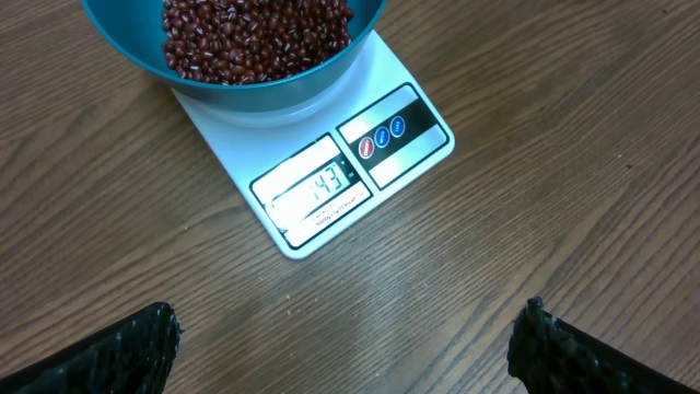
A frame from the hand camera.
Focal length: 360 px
The side offset from the fingertips to the white scale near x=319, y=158 works out to two centimetres to the left.
From the viewpoint of this photo, the blue bowl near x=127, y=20 is twenty centimetres away.
The vertical component of the blue bowl's offset from the gripper axis, in the wrist image, is eight centimetres up.
